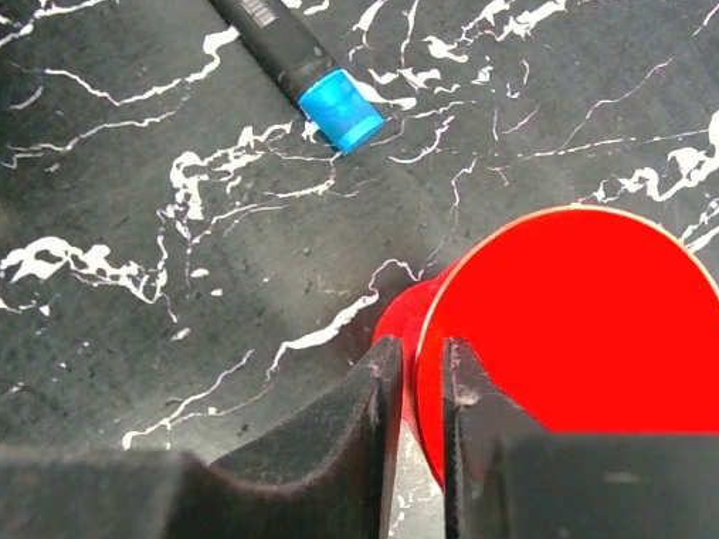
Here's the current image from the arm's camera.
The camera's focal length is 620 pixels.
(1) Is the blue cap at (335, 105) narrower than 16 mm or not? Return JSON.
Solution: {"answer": false}
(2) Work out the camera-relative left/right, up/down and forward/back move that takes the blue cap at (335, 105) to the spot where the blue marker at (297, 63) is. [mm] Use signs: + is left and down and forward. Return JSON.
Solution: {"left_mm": 18, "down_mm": -20, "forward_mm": -1}
